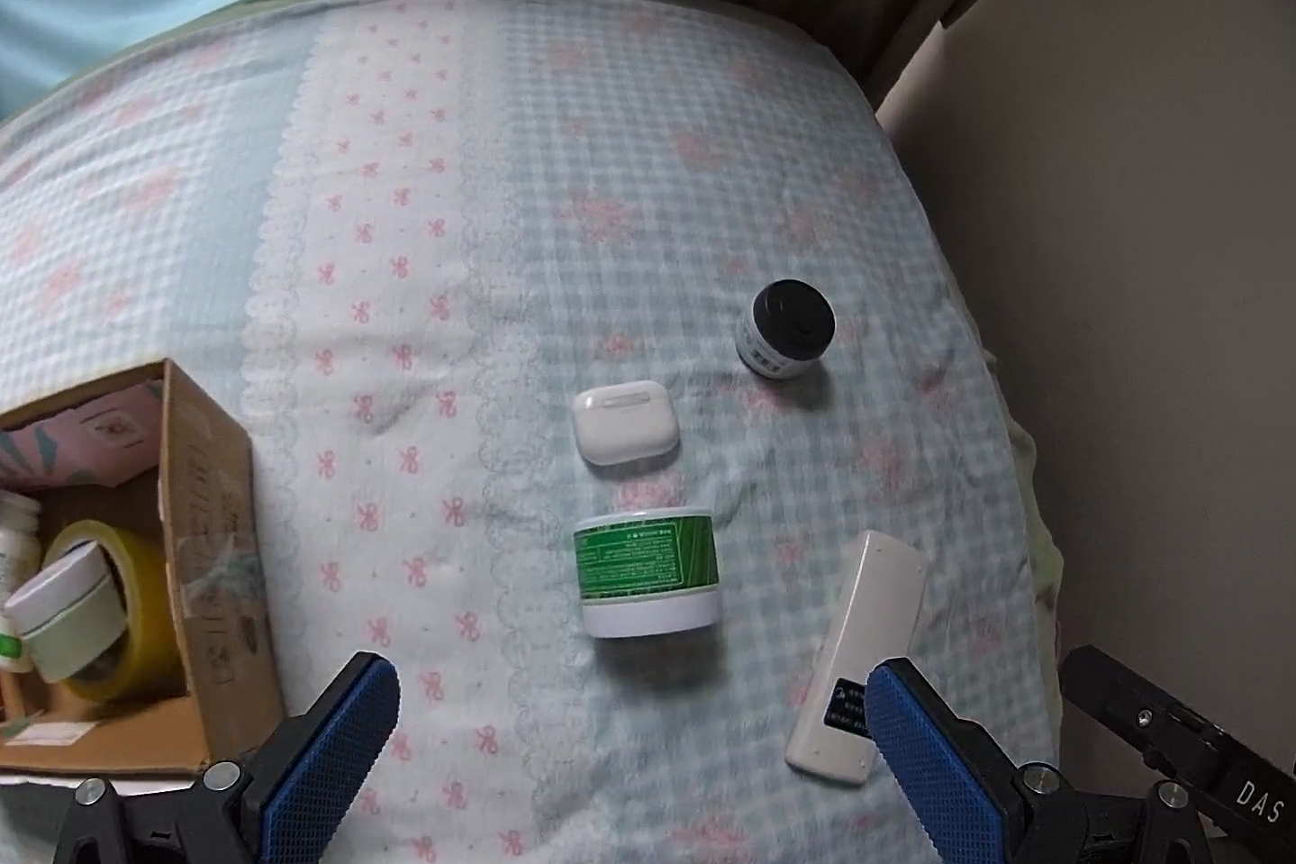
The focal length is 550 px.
Question: To drag the white remote away from the green-labelled white jar at pixel x=649, y=574, should I pull it rightward in the picture? Return JSON.
Answer: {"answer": "yes"}

Question: In a vertically flipped version of this photo, is the white remote on the left or right? Return JSON.
Answer: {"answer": "right"}

